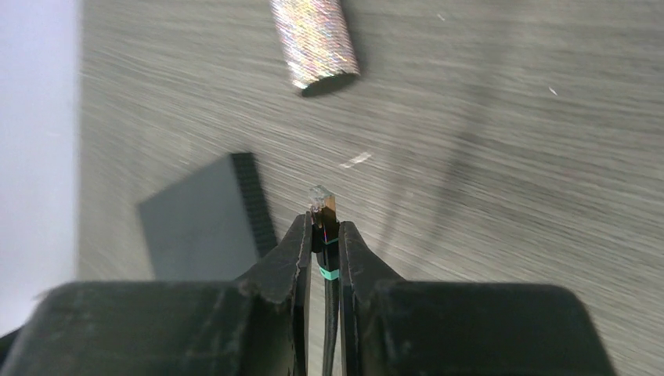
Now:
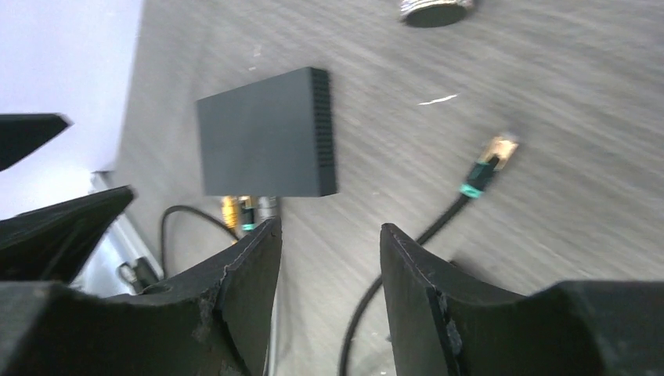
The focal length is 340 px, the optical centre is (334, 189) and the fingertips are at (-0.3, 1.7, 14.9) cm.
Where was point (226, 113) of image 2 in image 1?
[165, 212]
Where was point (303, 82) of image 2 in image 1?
[227, 170]
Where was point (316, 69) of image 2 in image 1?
[239, 153]
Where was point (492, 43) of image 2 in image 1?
[390, 98]
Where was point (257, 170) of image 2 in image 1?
[201, 265]
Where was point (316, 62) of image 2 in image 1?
[240, 144]
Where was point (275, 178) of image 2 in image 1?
[218, 268]
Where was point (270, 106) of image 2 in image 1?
[202, 197]
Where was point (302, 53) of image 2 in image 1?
[226, 138]
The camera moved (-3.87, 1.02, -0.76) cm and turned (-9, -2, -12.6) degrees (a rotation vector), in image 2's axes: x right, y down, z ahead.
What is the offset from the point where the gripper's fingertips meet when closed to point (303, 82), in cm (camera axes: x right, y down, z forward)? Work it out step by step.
In image 1: (227, 170)
Lens distortion: small
Without the rotation = (227, 170) rotated by (9, 2, 12.6) degrees = (250, 94)
Shift in x = 250 - 303 = -53 px
Pixels from centre = 250 - 334 = -84 px
Depth = (focal length * move right - pixels from centre * move ahead) / shift = (340 * (-3.87) - (-84) * (-0.76)) / (-53) = (-1315.8 - 63.84) / (-53) = -1379.64 / (-53) = 26.0 cm
Right of the camera = (x - centre x) * depth / focal length = (303 - 334) * 26.0 / 340 = -2.4 cm
Down from the camera = (y - centre y) * depth / focal length = (82 - 189) * 26.0 / 340 = -8.2 cm
Offset = (right, down, depth) - fingertips = (-2.4, -8.2, 26.0) - (-0.3, 1.7, 14.9) = (-2.1, -9.9, 11.1) cm
Would closing now pinch that exact spot? no
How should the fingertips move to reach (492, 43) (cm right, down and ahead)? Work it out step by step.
In image 1: (390, 98)
Lens distortion: small
Without the rotation = (390, 98) rotated by (9, 2, 12.6) degrees = (431, 54)
Shift in x = 431 - 492 = -61 px
Pixels from centre = 431 - 334 = 97 px
Depth = (focal length * move right - pixels from centre * move ahead) / shift = (340 * (-3.87) - 97 * (-0.76)) / (-61) = (-1315.8 - (-73.72)) / (-61) = -1242.08 / (-61) = 20.4 cm
Right of the camera = (x - centre x) * depth / focal length = (492 - 334) * 20.4 / 340 = 9.5 cm
Down from the camera = (y - centre y) * depth / focal length = (43 - 189) * 20.4 / 340 = -8.8 cm
Offset = (right, down, depth) - fingertips = (9.5, -8.8, 20.4) - (-0.3, 1.7, 14.9) = (9.8, -10.5, 5.5) cm
Would closing now pinch that exact spot? no
